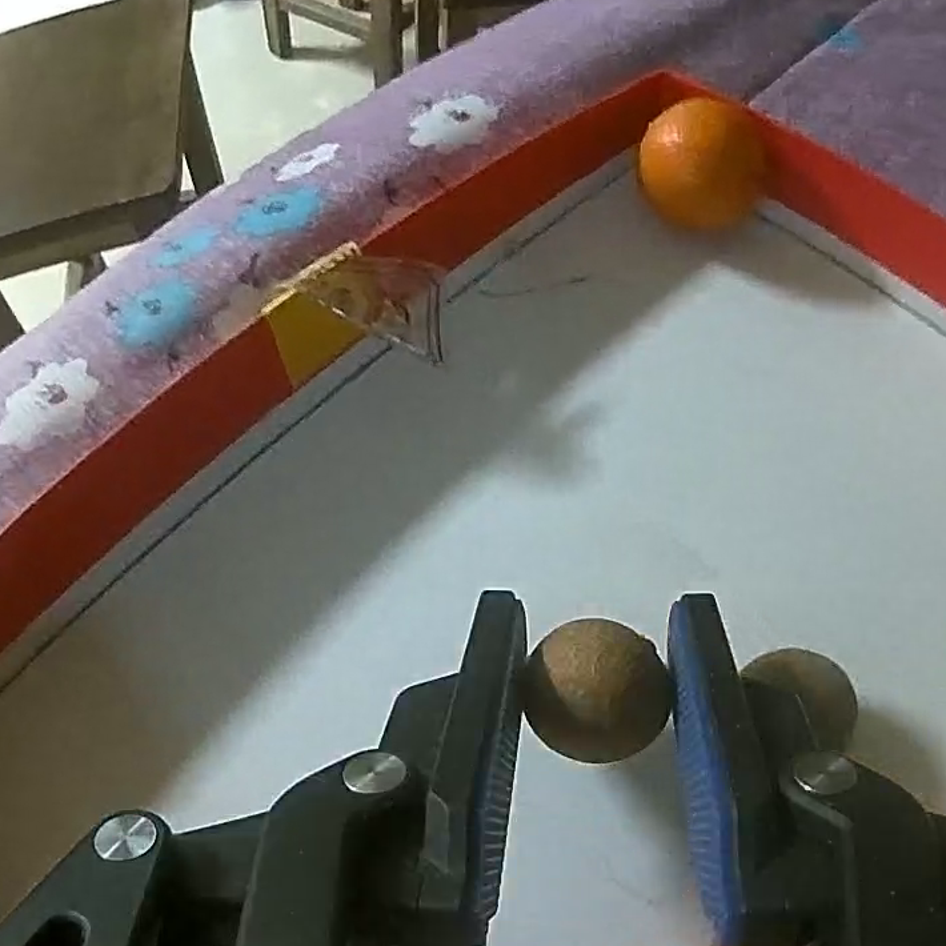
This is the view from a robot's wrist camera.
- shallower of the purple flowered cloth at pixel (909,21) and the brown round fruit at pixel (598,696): the brown round fruit
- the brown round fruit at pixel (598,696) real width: 0.022 metres
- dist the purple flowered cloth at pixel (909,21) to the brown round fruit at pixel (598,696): 0.321 metres
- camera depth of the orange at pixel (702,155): 0.192 metres
